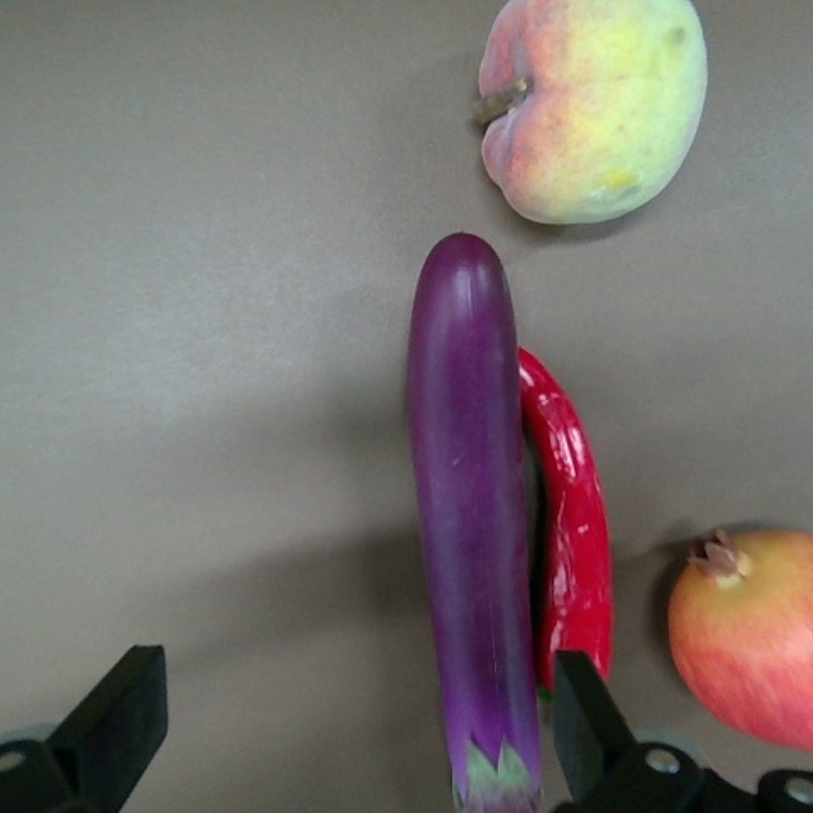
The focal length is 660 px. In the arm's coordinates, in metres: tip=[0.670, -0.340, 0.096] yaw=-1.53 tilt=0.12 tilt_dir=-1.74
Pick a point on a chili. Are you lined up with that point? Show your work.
Chili: pixel (571, 525)
Going straight down, the gripper lands at: (349, 539)
Error right in the image ≈ 0.084 m
Error up in the image ≈ 0.009 m
Image right, in the arm's axes = (cos(yaw), sin(yaw)) = (cos(-1.53), sin(-1.53)) = (0.041, -0.999)
Image up, in the arm's axes = (-sin(yaw), cos(yaw)) = (0.999, 0.041)
Move = error right × image right + error up × image up = 0.084 × (0.041, -0.999) + 0.009 × (0.999, 0.041) = (0.012, -0.084) m
New position = tip + move = (0.670, -0.340) + (0.012, -0.084) = (0.682, -0.424) m
Distance to move = √(0.012² + (-0.084)²) = 0.085 m
Lined up (within 0.02 m)? 0.085 ≥ 0.02, so no
